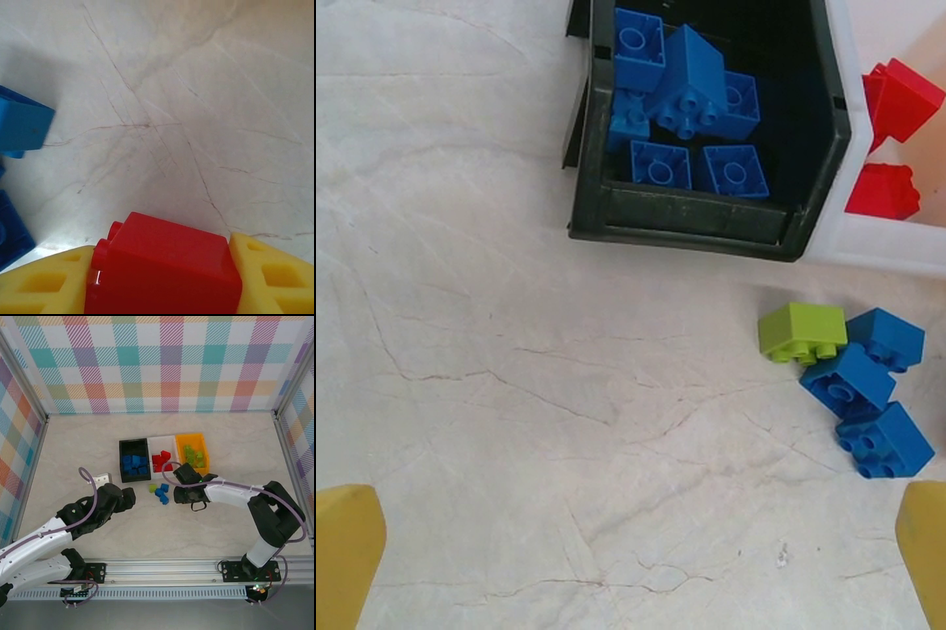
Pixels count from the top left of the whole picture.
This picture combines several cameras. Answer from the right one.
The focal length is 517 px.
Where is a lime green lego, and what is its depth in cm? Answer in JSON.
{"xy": [800, 331], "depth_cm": 24.7}
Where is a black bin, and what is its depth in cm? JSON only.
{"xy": [681, 225], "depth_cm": 24.3}
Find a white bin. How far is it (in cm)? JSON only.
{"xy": [905, 246], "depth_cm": 27.4}
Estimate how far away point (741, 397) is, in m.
0.263
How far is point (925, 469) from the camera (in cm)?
28.3
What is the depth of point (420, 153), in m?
0.253
